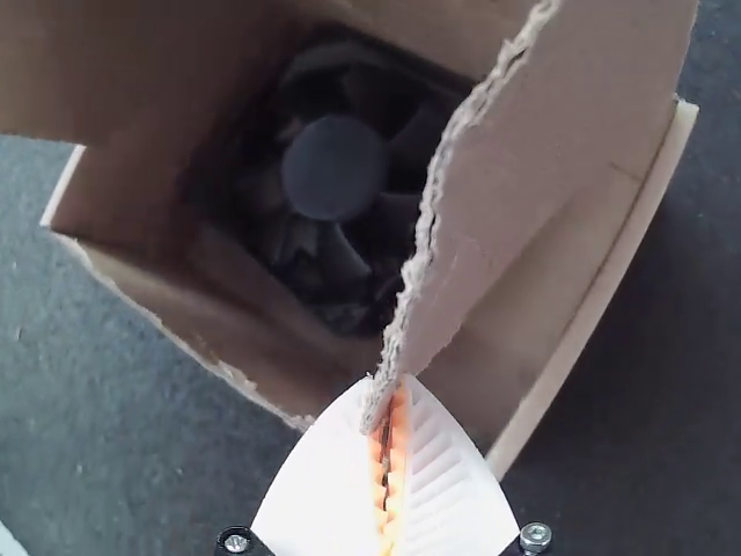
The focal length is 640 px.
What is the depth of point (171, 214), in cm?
25.6
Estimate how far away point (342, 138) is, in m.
0.232
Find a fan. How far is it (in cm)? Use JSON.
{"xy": [336, 161], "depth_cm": 23.1}
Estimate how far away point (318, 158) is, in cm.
23.3
